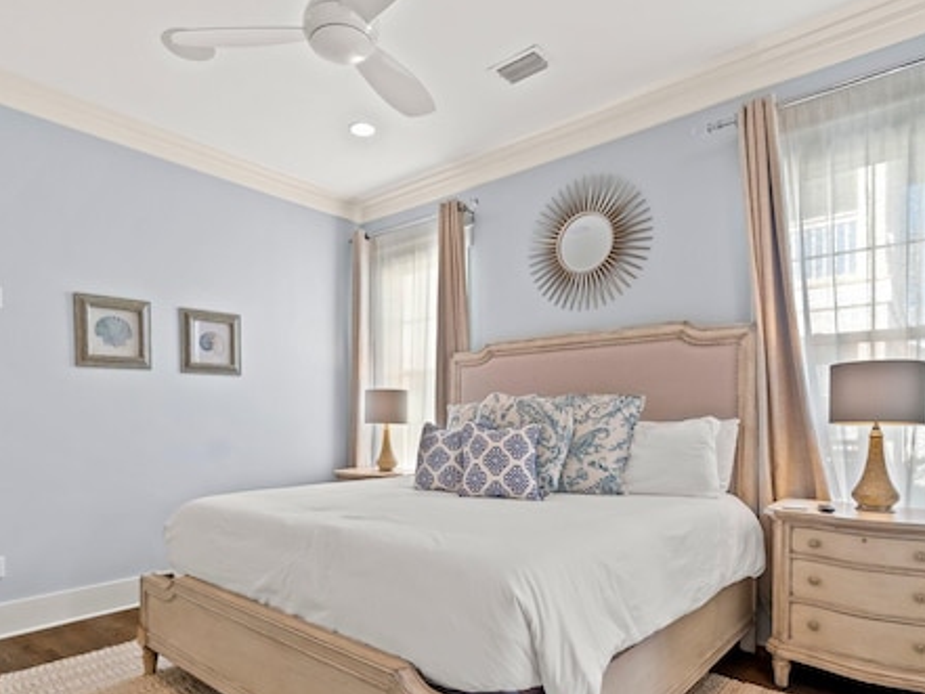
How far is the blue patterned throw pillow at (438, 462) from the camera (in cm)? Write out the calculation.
Opposite edges: (445, 427), (436, 491)
Real span ≈ 31.2 cm
Apparent span = √((445 − 436)² + (491 − 427)²) = 65 px
Focal length ≈ 590 px
Distance from the camera = focal length × real span ÷ apparent span = 590 × 31.2 ÷ 65 = 283.2 cm
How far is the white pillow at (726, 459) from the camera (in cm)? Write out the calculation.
Opposite edges: (731, 418), (722, 492)
Real span ≈ 34.8 cm
Apparent span = √((731 − 722)² + (492 − 418)²) = 75 px
Distance from the camera = focal length × real span ÷ apparent span = 590 × 34.8 ÷ 75 = 273.8 cm
